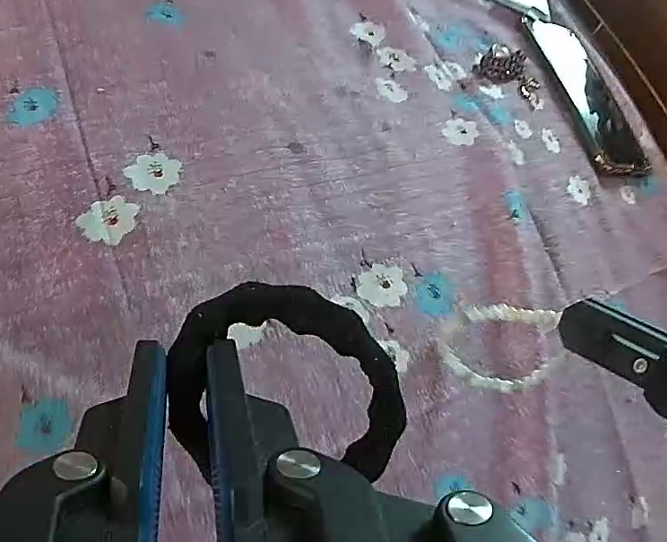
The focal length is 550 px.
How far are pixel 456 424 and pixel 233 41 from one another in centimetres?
23.9

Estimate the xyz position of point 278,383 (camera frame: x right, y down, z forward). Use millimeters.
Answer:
(-22, 47, 225)

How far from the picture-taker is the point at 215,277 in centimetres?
23.3

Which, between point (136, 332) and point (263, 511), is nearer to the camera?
point (263, 511)

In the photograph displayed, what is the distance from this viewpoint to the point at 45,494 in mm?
68

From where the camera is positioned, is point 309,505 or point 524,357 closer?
point 309,505

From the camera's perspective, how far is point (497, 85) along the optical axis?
37.7cm

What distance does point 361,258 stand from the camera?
266 mm

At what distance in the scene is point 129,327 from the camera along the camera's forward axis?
0.209 m

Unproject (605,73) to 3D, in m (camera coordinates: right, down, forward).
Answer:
(0.268, -0.171, 0.453)

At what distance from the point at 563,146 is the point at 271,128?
0.229 meters

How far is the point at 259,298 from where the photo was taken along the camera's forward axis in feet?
0.422

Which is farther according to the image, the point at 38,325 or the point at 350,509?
the point at 38,325

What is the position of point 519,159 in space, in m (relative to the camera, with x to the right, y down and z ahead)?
(0.127, -0.069, 0.348)

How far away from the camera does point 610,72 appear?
46.2 cm

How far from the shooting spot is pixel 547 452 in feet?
0.862

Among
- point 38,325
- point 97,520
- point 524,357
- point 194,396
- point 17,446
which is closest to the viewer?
point 97,520

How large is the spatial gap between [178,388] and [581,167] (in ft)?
1.160

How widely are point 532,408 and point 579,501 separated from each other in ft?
0.207

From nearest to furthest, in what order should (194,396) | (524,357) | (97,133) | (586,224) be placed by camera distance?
(194,396) < (97,133) < (524,357) < (586,224)

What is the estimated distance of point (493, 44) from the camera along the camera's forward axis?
39.5 centimetres

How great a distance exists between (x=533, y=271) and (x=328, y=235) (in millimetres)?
130
